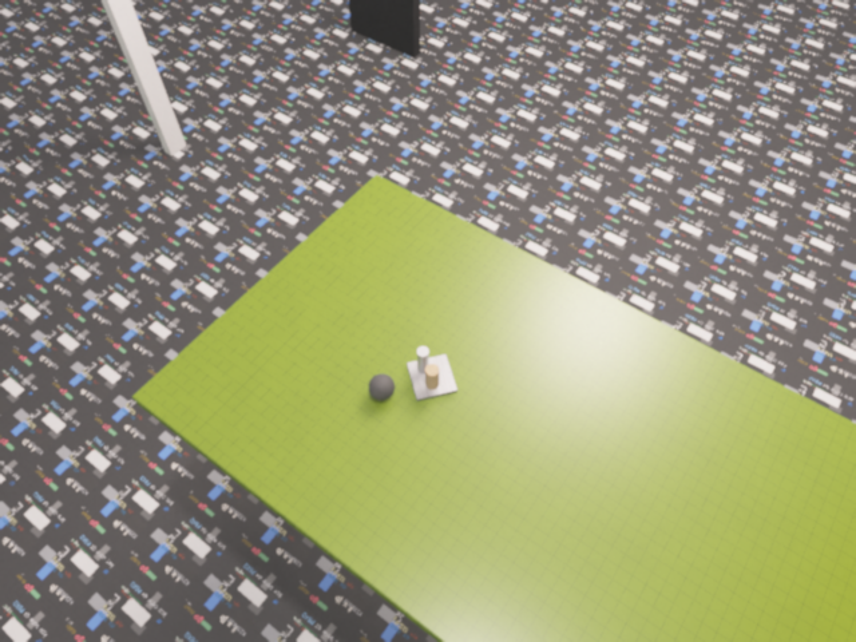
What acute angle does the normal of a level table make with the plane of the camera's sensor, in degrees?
55

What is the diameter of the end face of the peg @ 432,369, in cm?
2.2

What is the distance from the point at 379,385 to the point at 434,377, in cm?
8.7

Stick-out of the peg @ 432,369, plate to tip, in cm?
4.6

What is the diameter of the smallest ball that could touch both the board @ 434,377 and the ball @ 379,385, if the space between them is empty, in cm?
3.1

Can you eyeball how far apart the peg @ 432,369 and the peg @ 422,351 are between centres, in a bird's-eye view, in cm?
3.2

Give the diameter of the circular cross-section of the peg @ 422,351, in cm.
1.8

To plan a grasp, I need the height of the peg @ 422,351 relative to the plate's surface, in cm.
5.5

